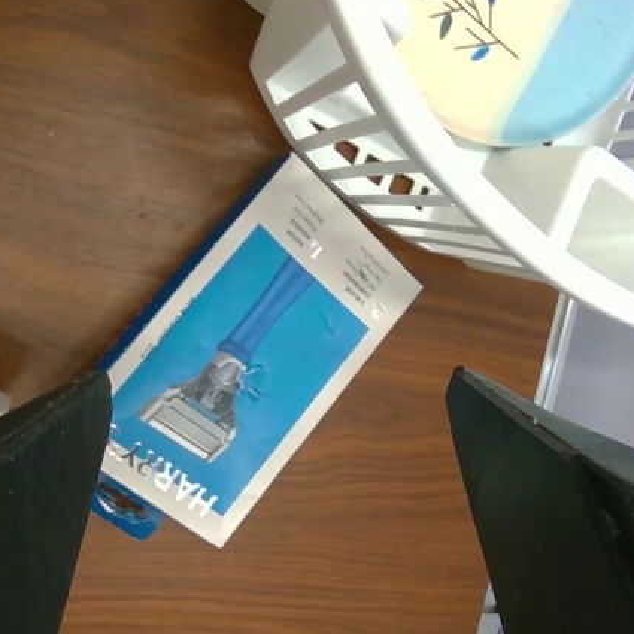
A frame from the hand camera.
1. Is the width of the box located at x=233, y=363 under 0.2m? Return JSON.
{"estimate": true}
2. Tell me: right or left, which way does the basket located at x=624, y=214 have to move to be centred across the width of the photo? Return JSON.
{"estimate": "left"}
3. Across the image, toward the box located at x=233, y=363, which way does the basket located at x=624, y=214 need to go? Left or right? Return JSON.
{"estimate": "left"}
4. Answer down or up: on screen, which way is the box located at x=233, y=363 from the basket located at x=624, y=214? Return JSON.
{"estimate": "down"}
